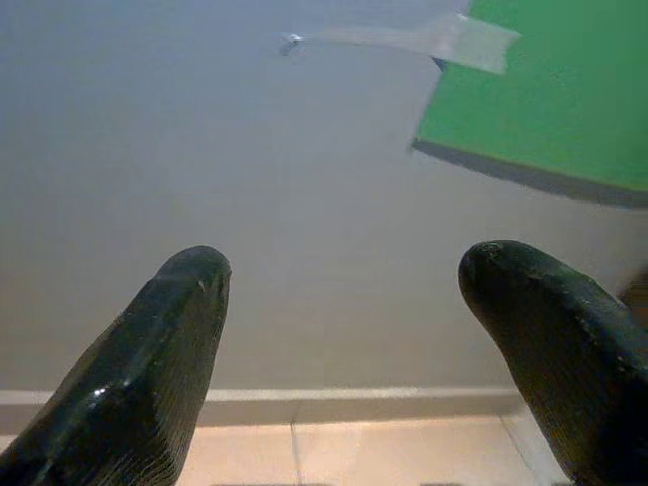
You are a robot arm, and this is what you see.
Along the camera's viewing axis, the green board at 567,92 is 0.485 m out.
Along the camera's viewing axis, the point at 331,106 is 0.448 m out.
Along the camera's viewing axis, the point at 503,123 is 0.493 m out.
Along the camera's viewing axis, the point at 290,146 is 0.467 m out.
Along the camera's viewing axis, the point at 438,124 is 0.479 m out.
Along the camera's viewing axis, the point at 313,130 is 0.460 m out.
